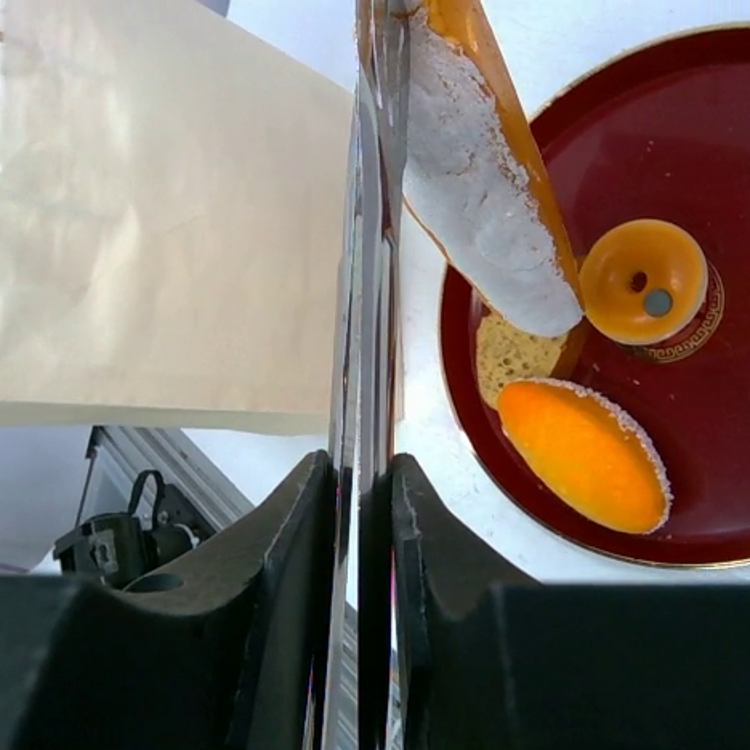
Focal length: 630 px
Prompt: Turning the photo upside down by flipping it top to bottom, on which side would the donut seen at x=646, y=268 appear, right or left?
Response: right

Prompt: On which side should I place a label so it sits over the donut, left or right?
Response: right

